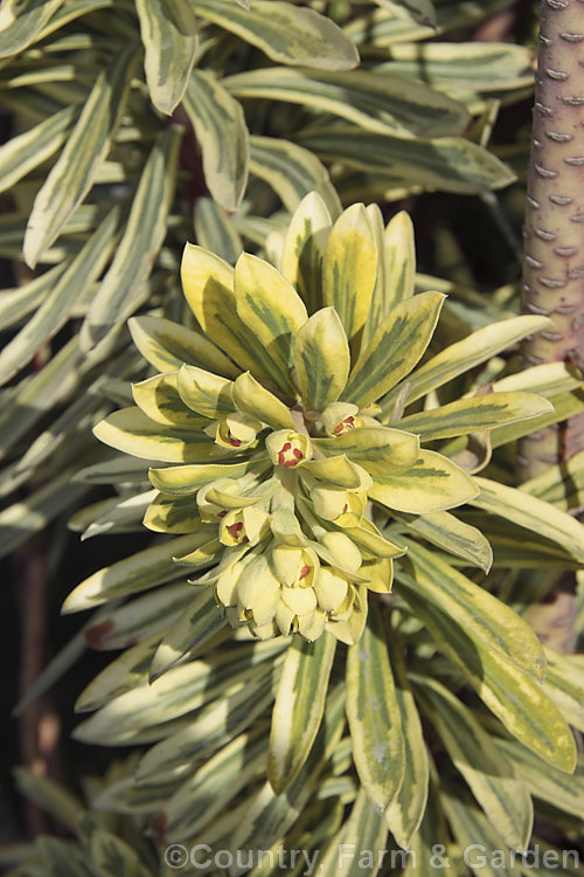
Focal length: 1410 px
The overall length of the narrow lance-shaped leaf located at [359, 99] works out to 5.5 cm.
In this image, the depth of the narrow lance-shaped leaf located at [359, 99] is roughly 32.2 cm.
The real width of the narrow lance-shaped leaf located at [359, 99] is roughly 1.2 cm.
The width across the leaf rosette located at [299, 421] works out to 7.6 cm.
